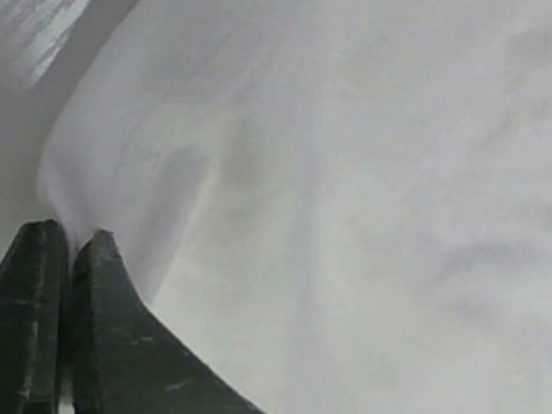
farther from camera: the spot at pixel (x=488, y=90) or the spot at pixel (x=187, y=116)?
I think the spot at pixel (x=488, y=90).
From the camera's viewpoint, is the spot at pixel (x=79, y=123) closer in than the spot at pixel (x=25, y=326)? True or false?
False
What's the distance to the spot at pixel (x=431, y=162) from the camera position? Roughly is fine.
About 0.18 m from the camera.
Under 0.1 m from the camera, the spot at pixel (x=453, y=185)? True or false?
False
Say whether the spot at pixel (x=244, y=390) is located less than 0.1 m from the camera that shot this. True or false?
False
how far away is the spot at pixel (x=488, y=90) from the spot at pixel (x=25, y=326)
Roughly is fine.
My estimate is 0.11 m.
